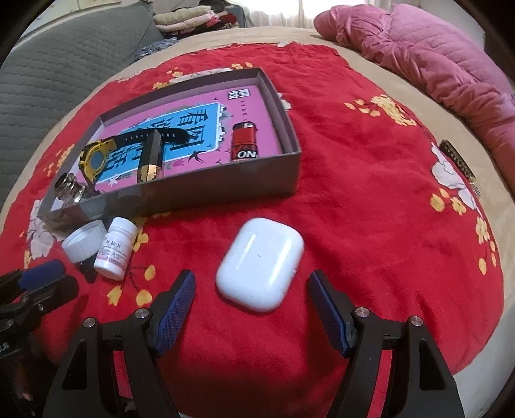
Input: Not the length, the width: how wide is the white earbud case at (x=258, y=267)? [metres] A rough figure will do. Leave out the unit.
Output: 0.04
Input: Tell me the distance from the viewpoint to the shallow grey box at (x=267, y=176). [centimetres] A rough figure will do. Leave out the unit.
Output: 13
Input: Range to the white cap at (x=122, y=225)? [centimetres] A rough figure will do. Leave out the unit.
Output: 13
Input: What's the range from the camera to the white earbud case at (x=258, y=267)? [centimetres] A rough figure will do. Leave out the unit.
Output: 11
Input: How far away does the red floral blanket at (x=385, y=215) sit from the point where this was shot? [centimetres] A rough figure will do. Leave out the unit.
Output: 13
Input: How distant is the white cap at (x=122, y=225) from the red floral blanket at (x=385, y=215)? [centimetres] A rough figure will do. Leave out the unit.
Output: 20
